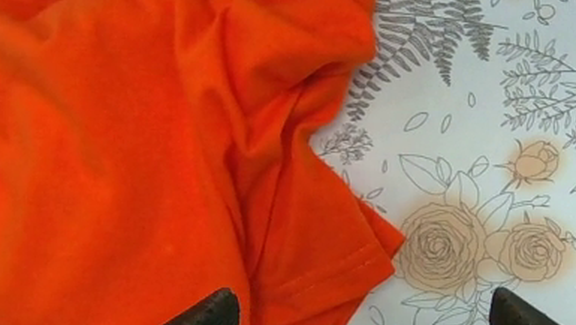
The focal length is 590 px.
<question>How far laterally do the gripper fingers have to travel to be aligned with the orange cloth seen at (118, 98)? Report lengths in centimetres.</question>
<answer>From here, 9.9 centimetres to the left.</answer>
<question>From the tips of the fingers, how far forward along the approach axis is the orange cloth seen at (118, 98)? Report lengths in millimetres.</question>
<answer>Around 108 millimetres to go.</answer>
